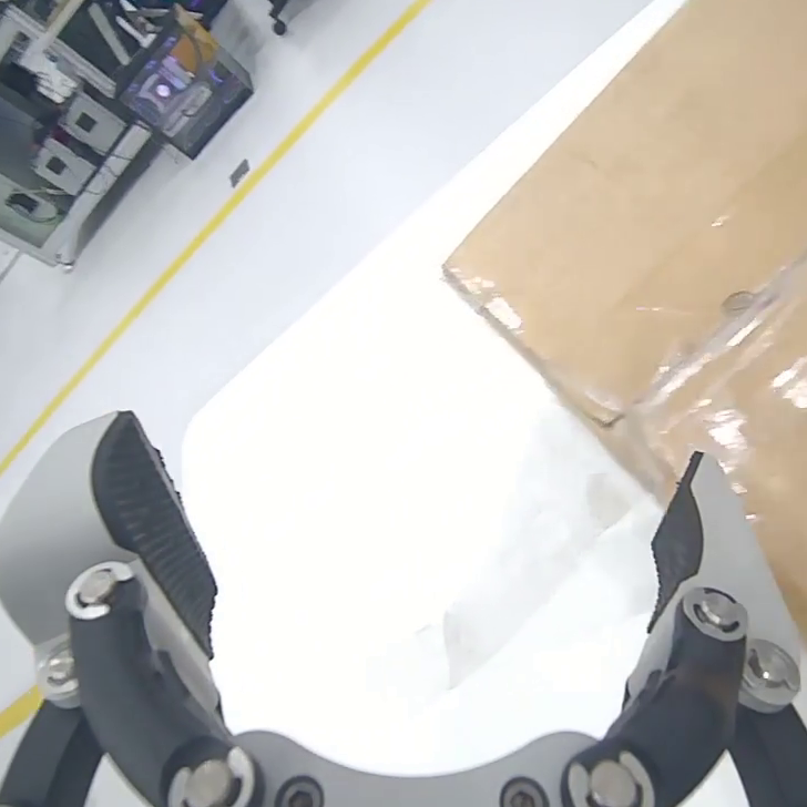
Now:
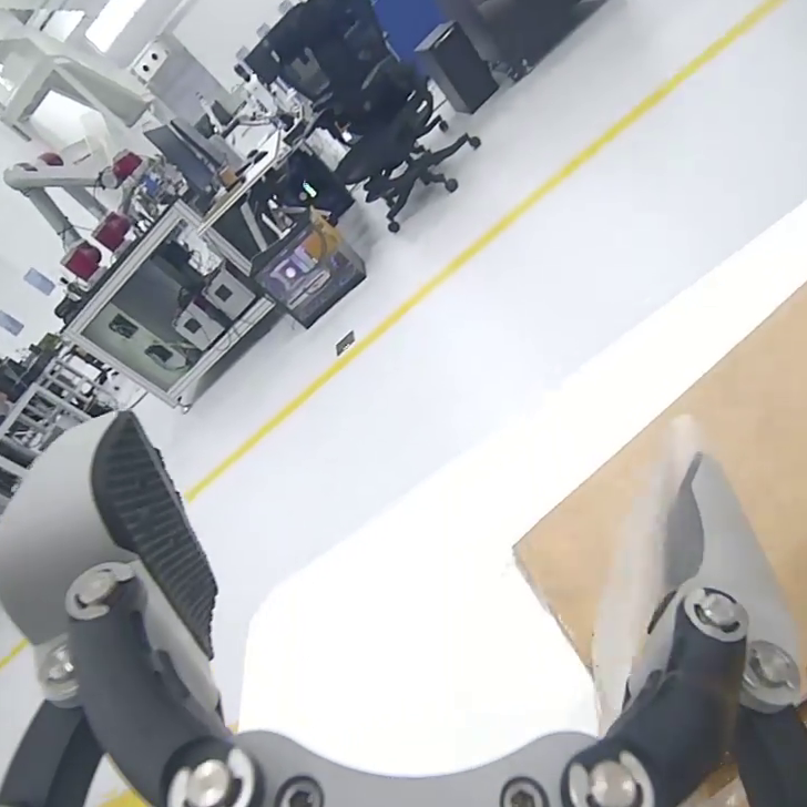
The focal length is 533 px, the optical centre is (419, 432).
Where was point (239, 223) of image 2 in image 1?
[91, 30]
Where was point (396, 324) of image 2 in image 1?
[294, 146]
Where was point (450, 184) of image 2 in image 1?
out of view
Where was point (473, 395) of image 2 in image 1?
[386, 218]
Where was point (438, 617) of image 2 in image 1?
[366, 398]
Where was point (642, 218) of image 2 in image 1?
[556, 6]
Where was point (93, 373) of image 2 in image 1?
out of view
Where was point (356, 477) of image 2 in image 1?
[271, 317]
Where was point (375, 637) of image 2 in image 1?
[307, 428]
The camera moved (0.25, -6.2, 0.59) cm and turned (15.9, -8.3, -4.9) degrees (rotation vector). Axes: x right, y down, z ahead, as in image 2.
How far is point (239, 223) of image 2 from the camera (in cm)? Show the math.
In image 1: (91, 30)
Lens distortion: too large to triangulate
Depth ≈ 296.1 cm
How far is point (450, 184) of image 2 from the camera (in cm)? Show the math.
In image 1: out of view, so can't triangulate
Depth ≈ 270.7 cm
